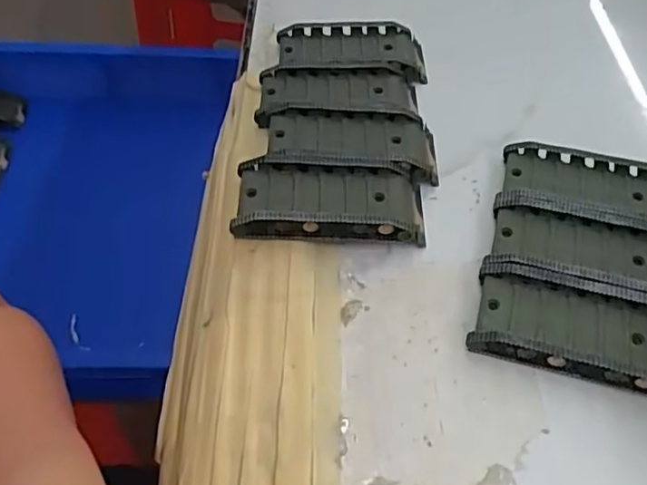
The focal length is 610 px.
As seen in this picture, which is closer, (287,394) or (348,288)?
(287,394)

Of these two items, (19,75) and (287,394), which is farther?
(19,75)

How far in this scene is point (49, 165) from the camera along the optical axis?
805 millimetres

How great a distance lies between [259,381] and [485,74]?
686mm

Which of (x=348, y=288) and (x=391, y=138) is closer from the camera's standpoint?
(x=348, y=288)

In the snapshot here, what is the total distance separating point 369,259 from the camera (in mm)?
312

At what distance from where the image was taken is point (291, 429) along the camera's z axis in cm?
25.7

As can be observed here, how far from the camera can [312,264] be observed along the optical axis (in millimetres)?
305

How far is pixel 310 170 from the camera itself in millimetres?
324

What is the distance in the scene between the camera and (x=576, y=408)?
264mm

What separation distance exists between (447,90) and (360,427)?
0.715m

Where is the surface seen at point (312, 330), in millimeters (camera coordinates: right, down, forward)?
(-4, 40, 284)

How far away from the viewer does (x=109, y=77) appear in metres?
0.704

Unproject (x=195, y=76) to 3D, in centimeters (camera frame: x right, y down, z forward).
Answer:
(-14.1, -18.6, 68.2)

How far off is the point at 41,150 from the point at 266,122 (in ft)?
1.768

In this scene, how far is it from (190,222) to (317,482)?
2.123ft

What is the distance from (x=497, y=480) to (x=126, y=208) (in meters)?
0.698

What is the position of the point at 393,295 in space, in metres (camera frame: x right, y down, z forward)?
(0.035, 0.026, 0.299)

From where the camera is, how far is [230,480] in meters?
0.247

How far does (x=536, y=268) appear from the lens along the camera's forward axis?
11.22 inches

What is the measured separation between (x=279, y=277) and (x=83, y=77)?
1.730 feet

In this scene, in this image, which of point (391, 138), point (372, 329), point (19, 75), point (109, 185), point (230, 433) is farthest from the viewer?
point (109, 185)

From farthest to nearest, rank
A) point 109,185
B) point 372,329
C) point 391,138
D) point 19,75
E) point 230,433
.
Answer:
point 109,185 > point 19,75 > point 391,138 > point 372,329 > point 230,433
